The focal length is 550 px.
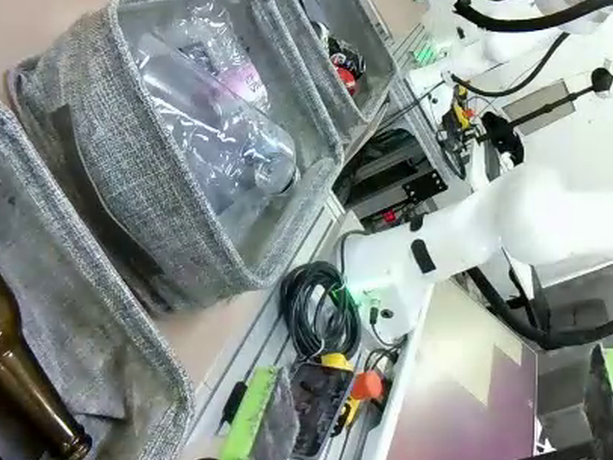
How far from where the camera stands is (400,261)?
570 mm

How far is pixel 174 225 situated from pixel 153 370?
92 millimetres

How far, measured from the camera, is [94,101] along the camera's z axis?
0.309 metres

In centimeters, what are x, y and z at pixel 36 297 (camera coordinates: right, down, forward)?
(-16.5, 4.2, 30.7)

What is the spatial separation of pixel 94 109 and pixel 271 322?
0.853 ft

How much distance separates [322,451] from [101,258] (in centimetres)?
27.7

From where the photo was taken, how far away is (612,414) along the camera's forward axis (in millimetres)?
103

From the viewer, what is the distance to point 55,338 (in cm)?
31.1

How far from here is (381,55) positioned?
0.613m

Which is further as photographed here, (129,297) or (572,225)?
(572,225)

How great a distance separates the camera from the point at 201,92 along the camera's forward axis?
37.5 cm

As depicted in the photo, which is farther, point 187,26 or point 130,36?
point 187,26

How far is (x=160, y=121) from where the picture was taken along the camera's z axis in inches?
12.02

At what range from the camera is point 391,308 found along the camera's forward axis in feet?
1.896

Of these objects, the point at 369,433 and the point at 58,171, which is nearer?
the point at 58,171

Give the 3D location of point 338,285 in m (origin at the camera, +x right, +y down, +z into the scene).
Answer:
(0.033, 0.057, 0.554)

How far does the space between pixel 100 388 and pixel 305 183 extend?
0.779ft

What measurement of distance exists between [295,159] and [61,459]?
0.306m

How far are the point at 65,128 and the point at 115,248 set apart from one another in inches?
3.53

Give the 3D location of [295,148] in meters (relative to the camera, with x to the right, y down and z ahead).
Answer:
(-0.010, -0.072, 0.479)

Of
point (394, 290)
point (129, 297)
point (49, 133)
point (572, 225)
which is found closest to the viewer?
point (129, 297)

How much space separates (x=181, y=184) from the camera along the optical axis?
32.7 centimetres

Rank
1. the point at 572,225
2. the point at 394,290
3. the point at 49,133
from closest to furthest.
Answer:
1. the point at 49,133
2. the point at 572,225
3. the point at 394,290
